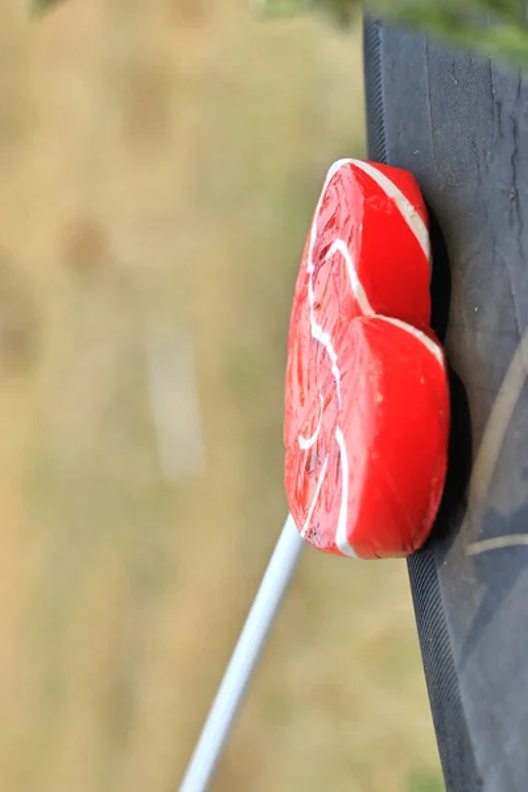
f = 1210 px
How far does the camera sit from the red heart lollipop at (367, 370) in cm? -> 14.7 cm.
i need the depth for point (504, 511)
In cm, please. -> The camera is 14.1 cm from point (504, 511).
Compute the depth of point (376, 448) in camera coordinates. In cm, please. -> The camera is 14.5 cm from point (376, 448).
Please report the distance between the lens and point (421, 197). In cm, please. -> Around 16.0 cm.
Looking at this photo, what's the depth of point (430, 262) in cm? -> 15.6 cm from the camera.
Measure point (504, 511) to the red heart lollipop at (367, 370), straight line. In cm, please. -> Around 2.3 cm, point to point.
